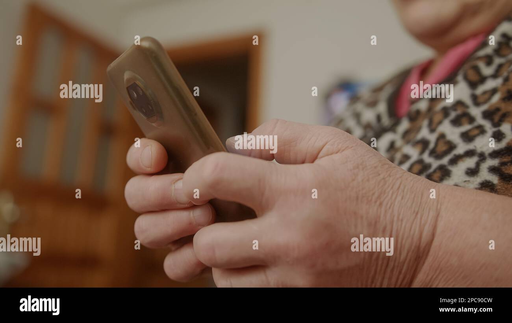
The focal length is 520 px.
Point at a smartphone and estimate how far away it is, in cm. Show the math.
Location: (168, 112)
Edges: (128, 49), (237, 218)
Apparent span = sqrt((237 - 128)**2 + (218 - 49)**2) = 201 px
Physical span ~ 11.5 cm
Distance = focal length * physical span / apparent span = 520 * 11.5 / 201 = 29.8 cm
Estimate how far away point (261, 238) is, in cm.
26.0
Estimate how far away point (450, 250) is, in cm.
27.4
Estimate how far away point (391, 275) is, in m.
0.279
